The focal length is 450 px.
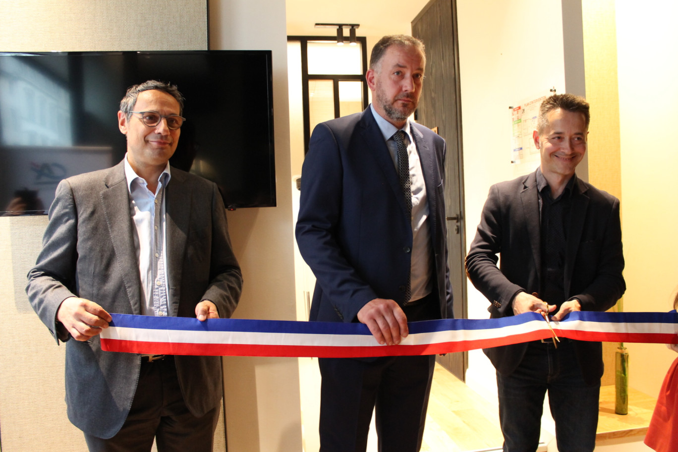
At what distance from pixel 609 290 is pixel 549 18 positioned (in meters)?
1.89

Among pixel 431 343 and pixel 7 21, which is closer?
pixel 431 343

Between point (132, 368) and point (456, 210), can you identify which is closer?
point (132, 368)

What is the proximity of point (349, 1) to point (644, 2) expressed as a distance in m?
2.65

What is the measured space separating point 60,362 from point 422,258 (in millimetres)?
1748

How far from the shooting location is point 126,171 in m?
1.58

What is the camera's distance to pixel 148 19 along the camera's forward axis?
209cm

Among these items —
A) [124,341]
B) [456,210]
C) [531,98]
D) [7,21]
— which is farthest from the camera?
[456,210]

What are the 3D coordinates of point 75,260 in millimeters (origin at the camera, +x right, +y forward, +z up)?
(-888, 1521, -118)

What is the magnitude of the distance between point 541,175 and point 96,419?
1.83 meters

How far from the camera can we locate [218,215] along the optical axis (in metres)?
1.71

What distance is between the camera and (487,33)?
11.7ft

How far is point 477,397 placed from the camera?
146 inches

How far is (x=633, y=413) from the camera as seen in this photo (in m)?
2.89

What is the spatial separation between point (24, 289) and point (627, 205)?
12.7ft

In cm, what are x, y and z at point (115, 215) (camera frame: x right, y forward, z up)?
(-75, 151, 3)

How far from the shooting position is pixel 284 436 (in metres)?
2.27

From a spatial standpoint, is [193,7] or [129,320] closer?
[129,320]

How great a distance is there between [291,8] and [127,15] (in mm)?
3081

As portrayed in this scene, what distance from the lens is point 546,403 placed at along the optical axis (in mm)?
2967

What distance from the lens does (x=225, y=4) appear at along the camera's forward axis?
2.21 metres

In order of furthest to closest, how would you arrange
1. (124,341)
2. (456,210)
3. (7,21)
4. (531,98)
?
(456,210)
(531,98)
(7,21)
(124,341)

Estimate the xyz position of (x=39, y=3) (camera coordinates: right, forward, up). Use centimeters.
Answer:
(-136, 205, 101)
